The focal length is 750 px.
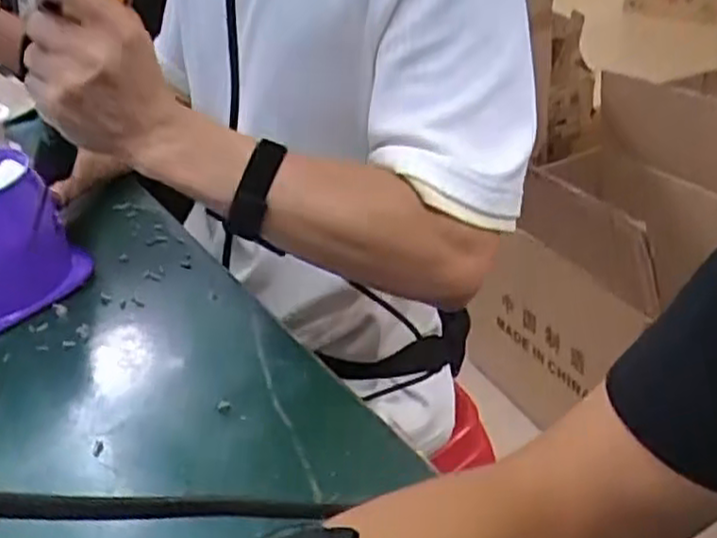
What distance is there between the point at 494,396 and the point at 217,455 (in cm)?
107.4

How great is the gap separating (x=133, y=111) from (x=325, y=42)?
0.132 meters

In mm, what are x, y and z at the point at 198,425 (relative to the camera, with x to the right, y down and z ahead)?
(-95, 93, 445)

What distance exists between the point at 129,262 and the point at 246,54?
0.197 metres

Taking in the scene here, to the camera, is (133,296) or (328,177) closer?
(328,177)

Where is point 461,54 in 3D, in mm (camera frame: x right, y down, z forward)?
(67, -139, 495)

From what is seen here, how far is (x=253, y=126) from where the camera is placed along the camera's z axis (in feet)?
2.472

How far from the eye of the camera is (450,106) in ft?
1.637

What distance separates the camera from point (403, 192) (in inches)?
19.12

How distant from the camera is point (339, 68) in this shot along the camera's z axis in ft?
1.846

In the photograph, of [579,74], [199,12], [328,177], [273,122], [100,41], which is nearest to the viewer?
[100,41]

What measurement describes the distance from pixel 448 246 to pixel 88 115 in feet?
0.804

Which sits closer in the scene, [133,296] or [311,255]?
[311,255]

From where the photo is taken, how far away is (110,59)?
1.426ft

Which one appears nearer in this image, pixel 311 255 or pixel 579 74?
pixel 311 255

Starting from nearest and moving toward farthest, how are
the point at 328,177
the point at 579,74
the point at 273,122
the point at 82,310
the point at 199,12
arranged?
the point at 328,177, the point at 82,310, the point at 199,12, the point at 273,122, the point at 579,74

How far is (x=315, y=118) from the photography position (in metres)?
0.703

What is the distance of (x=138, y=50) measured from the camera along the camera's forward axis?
0.450 meters

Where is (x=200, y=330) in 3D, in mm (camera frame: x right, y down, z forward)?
(-111, 43, 525)

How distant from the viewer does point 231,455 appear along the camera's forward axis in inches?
16.61

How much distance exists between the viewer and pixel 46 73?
44.5cm

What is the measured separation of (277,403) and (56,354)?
0.174 metres

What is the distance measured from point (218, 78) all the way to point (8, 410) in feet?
1.190
